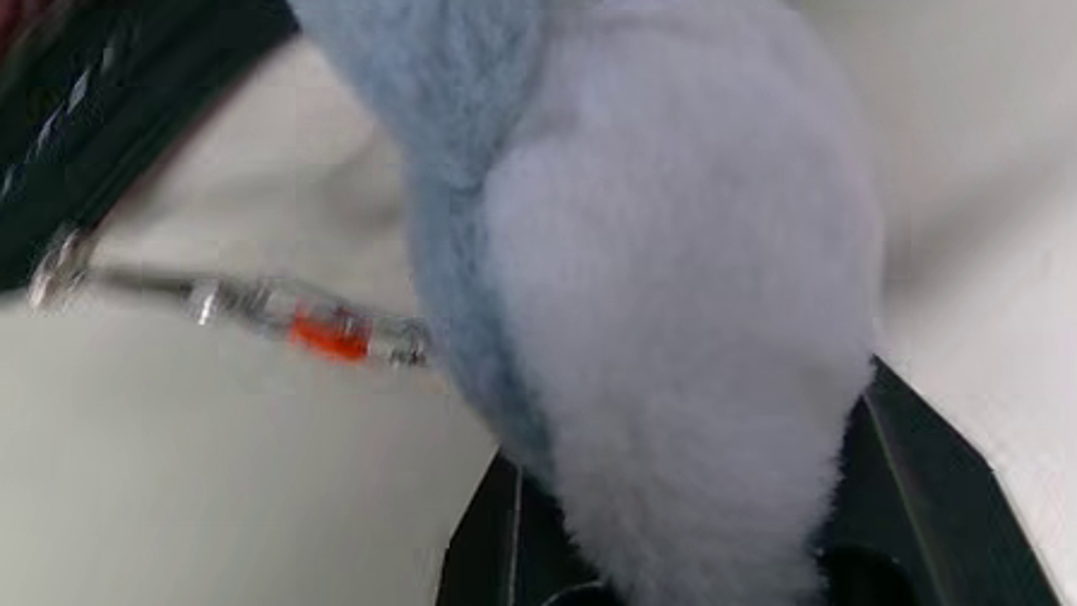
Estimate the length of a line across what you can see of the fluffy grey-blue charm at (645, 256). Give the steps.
True size: about 3.6 cm
Edge pixels: (432, 348), (870, 160)
Size in the image = sqrt((870 - 432)^2 + (348 - 160)^2) = 477 px
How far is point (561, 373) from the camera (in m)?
0.060
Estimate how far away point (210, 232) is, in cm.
15.7
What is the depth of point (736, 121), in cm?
6.5
